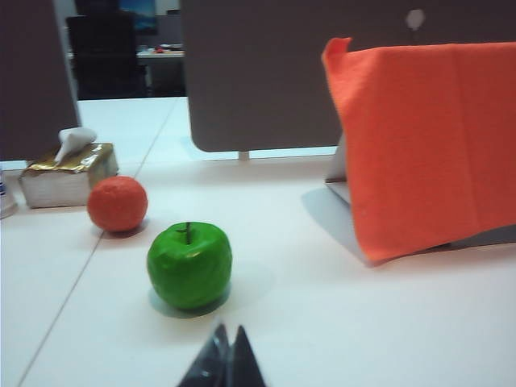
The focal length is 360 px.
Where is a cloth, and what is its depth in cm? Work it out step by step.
Pixel: (427, 144)
Edge pixels: (419, 46), (419, 250)
Span in pixels = 250 - 46 = 204 px
Physical span ≈ 22.9 cm
Distance from the camera = focal length * physical span / span in pixels = 360 * 22.9 / 204 = 40.4 cm
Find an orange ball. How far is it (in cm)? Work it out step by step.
Pixel: (117, 204)
Edge pixels: (113, 175), (121, 232)
Span in pixels = sqrt((121 - 113)^2 + (232 - 175)^2) = 58 px
Physical span ≈ 7.2 cm
Distance from the camera = focal length * physical span / span in pixels = 360 * 7.2 / 58 = 44.7 cm
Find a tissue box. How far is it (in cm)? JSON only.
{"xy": [68, 173], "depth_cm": 53.6}
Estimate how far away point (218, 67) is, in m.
0.651
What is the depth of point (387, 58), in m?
0.396
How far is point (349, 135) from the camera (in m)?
0.391
